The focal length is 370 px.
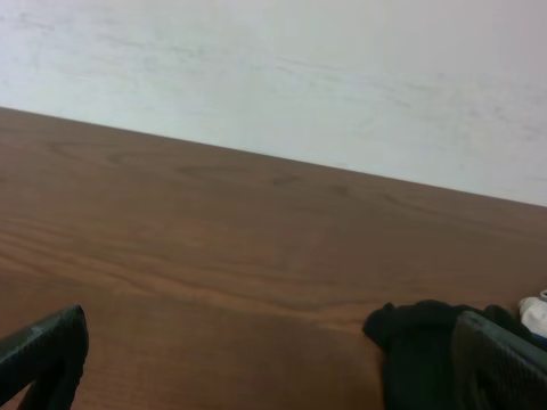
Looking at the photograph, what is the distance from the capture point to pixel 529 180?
1.998 feet

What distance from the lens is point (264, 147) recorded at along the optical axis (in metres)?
0.61

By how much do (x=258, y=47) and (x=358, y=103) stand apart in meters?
0.17

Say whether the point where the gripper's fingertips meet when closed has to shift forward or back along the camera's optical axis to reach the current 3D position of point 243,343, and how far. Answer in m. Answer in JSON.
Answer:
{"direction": "forward", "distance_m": 0.199}

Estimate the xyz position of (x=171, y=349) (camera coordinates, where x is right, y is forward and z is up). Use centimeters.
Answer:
(-7.7, 27.9, -10.9)

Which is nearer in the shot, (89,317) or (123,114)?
(89,317)

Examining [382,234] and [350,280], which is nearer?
[350,280]

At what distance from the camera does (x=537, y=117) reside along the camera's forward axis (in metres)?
0.56

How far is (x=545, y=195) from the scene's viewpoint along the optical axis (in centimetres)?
62.1

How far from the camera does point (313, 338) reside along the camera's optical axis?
12.22 inches

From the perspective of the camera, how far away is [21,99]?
1.985 feet

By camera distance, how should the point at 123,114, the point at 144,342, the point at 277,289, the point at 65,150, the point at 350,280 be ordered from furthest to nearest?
the point at 123,114
the point at 65,150
the point at 350,280
the point at 277,289
the point at 144,342

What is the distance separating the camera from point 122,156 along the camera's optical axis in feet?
1.75

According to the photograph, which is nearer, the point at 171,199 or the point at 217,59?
the point at 171,199

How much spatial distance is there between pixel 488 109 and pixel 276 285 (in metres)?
0.44

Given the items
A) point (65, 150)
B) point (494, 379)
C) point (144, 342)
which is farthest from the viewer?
point (65, 150)

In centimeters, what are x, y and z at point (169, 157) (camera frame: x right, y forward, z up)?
(-15.6, 55.3, 7.1)

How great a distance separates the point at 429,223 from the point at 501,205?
0.19m

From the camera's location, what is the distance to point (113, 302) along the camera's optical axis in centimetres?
30.6

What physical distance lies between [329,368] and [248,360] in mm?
63

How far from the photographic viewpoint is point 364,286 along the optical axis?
14.85 inches

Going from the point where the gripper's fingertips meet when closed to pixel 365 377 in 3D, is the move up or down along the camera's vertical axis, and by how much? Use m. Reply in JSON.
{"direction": "down", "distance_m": 0.099}

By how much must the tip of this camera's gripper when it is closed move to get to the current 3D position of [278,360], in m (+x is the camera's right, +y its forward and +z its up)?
(0.005, 0.191, -0.086)

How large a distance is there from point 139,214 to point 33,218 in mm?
105

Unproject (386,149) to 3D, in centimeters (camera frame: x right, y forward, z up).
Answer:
(18.4, 60.1, 9.0)

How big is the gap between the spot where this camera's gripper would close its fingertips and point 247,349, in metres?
0.21

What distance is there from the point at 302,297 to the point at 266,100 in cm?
34.0
